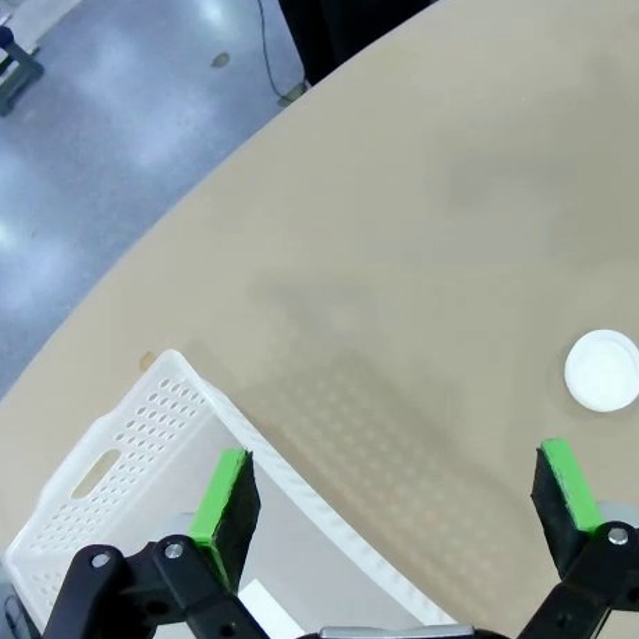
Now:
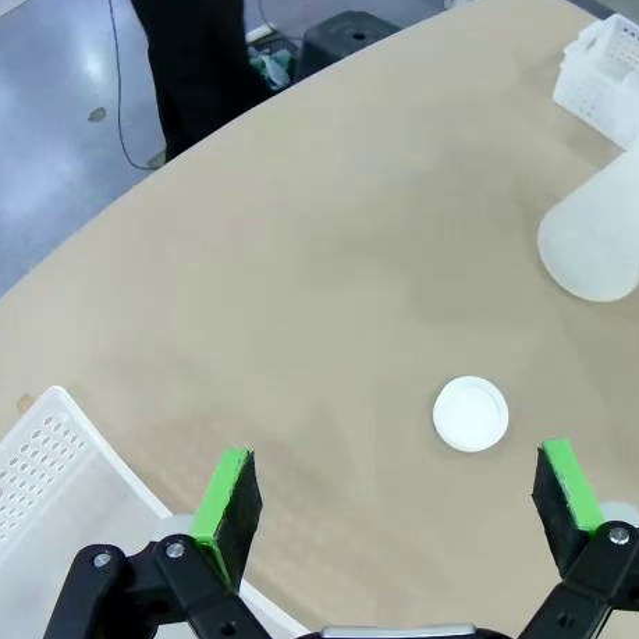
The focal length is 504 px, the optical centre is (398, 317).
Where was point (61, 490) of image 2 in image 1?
[183, 445]
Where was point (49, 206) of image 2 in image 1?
[180, 153]
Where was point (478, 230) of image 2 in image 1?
[614, 166]
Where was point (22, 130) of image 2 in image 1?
[145, 83]
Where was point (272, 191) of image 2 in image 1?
[393, 132]
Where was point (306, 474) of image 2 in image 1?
[429, 429]
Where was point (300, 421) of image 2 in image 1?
[424, 374]
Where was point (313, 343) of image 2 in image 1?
[440, 292]
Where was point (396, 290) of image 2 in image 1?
[527, 233]
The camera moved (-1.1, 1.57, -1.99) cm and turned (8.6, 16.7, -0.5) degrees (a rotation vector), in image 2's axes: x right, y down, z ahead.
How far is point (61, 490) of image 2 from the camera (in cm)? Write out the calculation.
Match in image 1: (183, 445)
Lens distortion: too large to triangulate
Estimated depth ≈ 27.4 cm
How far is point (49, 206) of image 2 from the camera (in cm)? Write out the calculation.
Match in image 1: (180, 153)
Lens distortion: too large to triangulate
Estimated depth ≈ 136.3 cm
